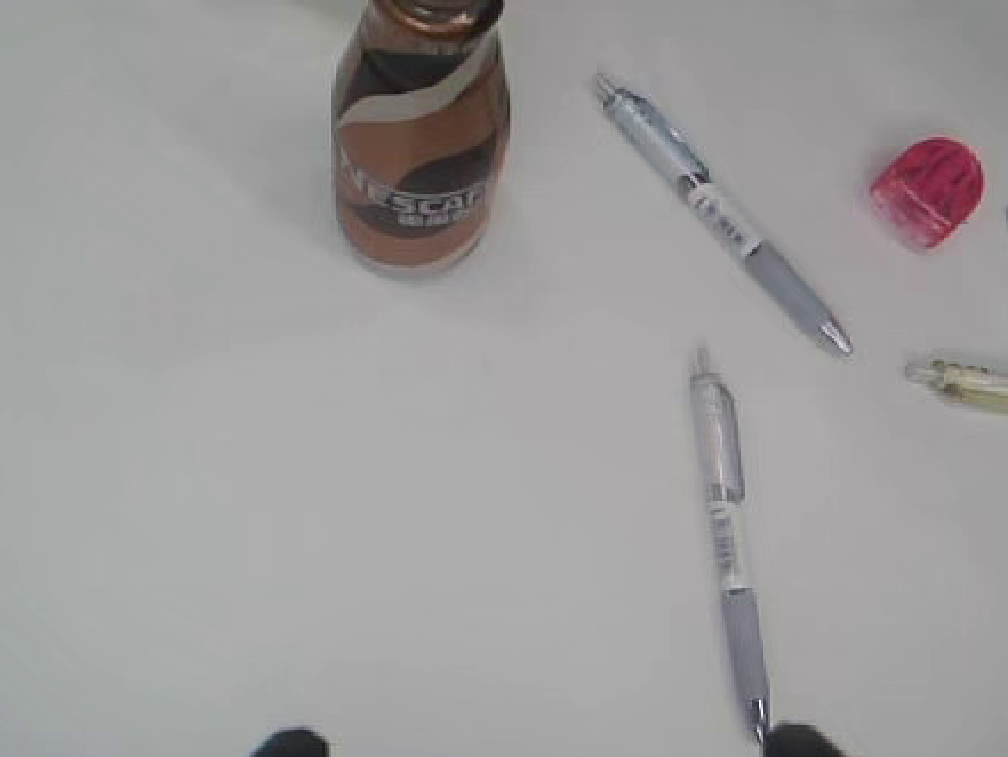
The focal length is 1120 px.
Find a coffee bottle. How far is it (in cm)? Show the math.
Location: (419, 108)
Opposite edges: (334, 137), (506, 137)
Span in pixels = 506 - 334 = 172 px
True span ~ 5.4 cm
Depth = focal length * true span / span in pixels = 1120 * 5.4 / 172 = 35.2 cm
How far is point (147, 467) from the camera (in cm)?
39.3
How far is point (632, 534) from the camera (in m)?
0.416
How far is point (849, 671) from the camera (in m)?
0.419
